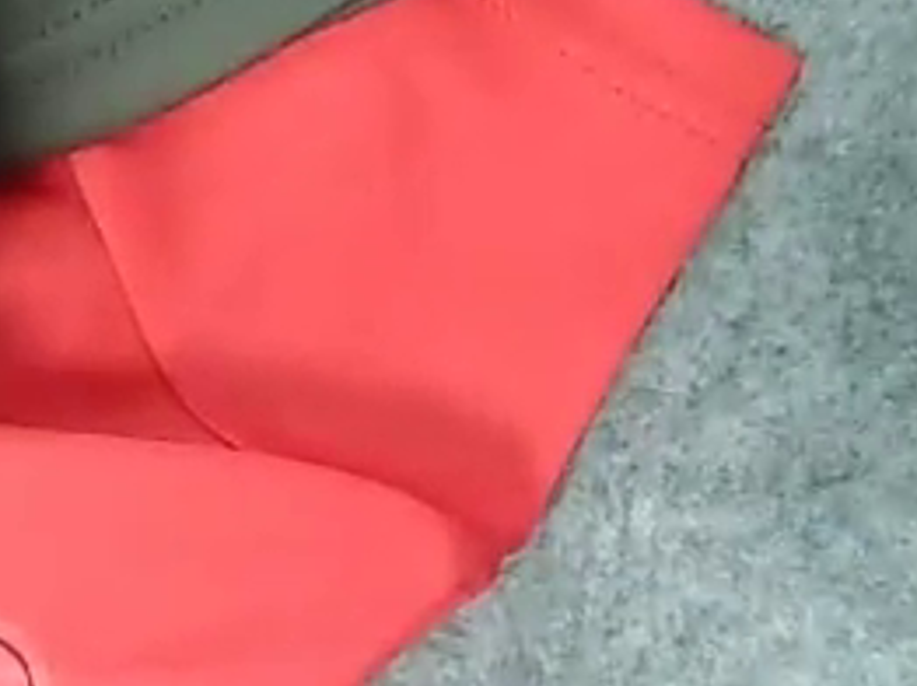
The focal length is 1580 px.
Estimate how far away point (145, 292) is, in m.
0.228
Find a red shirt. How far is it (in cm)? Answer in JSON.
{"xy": [309, 348], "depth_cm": 23.6}
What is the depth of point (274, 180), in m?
0.230
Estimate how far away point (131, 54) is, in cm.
22.2
